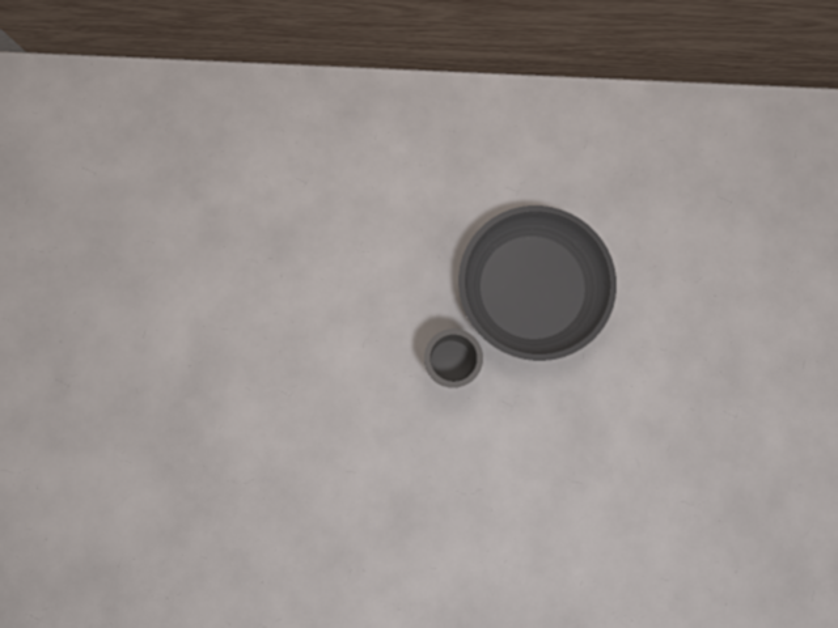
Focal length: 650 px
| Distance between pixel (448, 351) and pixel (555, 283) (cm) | 10.0 |
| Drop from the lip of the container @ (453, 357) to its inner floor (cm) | 3.3 |
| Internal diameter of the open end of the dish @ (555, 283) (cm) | 10.9 |
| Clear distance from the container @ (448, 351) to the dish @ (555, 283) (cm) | 0.6 |
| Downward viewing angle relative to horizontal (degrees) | 82 |
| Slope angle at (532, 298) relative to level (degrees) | 0 |
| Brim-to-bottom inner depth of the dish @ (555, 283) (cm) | 2.2 |
